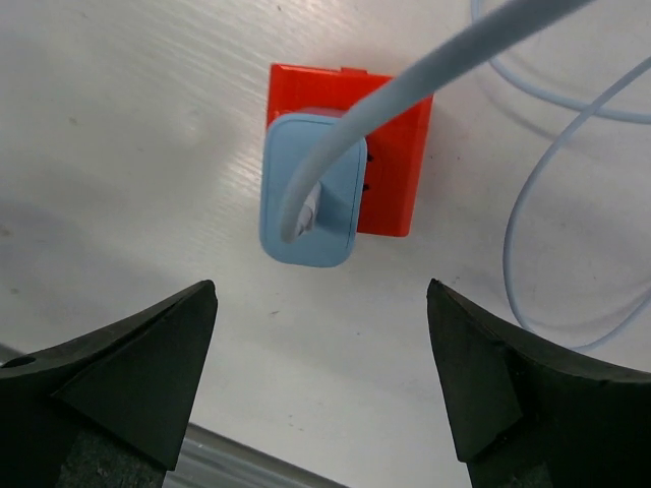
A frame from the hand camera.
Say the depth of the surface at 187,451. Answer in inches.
That's 11.8in.
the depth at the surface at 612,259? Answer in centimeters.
Approximately 22.4cm.
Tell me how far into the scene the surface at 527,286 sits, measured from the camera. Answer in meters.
Roughly 0.233m.
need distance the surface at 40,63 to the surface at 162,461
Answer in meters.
Just about 0.212m.
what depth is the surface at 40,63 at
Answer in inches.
I'd say 8.2in.
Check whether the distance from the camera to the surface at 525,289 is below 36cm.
Yes
